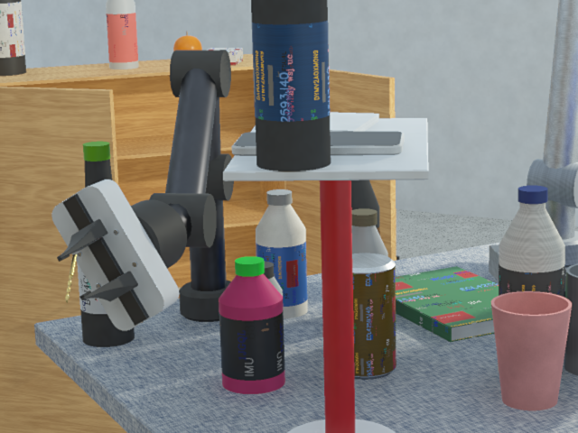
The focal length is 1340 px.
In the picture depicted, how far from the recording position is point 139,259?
1218 mm

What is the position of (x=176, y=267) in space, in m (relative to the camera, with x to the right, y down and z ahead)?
(-0.270, 0.122, 3.220)

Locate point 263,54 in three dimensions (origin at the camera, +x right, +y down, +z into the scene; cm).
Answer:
(-2.0, -12.6, 104.1)

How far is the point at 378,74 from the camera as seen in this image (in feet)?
17.243

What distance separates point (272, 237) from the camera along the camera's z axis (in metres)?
1.593

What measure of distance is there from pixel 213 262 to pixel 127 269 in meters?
0.388

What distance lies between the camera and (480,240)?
15.932 feet

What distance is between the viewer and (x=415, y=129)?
47.94 inches

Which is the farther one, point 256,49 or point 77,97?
point 77,97

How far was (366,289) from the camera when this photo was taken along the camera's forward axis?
1382 mm

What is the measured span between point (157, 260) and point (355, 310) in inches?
9.71

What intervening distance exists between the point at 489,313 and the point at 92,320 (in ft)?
1.498

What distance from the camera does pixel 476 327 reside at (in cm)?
153.1

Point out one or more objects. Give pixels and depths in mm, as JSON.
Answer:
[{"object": "bottle", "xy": [284, 250], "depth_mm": 1595}, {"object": "can", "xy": [374, 316], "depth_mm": 1390}]

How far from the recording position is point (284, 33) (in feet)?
3.374

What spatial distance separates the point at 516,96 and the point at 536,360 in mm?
3808

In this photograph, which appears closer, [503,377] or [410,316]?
[503,377]

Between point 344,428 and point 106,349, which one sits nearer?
point 344,428
